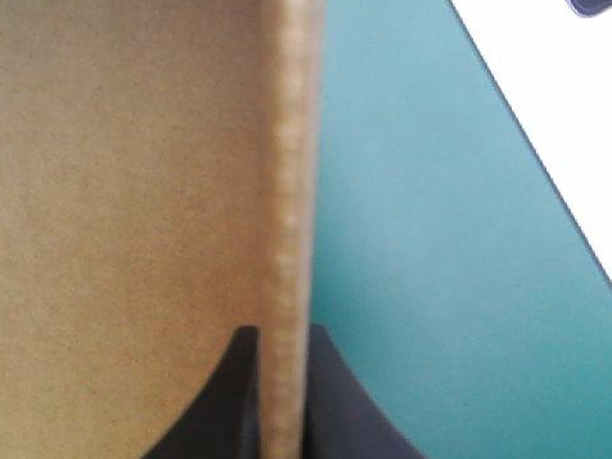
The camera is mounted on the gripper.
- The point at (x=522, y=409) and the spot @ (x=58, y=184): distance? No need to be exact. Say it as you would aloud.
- twenty-one centimetres
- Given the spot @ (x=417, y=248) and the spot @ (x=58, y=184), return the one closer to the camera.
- the spot @ (x=58, y=184)
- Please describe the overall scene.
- A brown, cardboard-like object fills the left side of the view, very close to the camera, with its pale edge running vertically and out of focus. Behind it is a smooth teal surface, bordered by a white area at the upper right. Dark, blurred shapes, probably the gripper's fingers, appear at the bottom on both sides of the pale edge.
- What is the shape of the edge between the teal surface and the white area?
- The edge is a straight diagonal line.
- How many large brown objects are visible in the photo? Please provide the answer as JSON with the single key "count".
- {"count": 1}
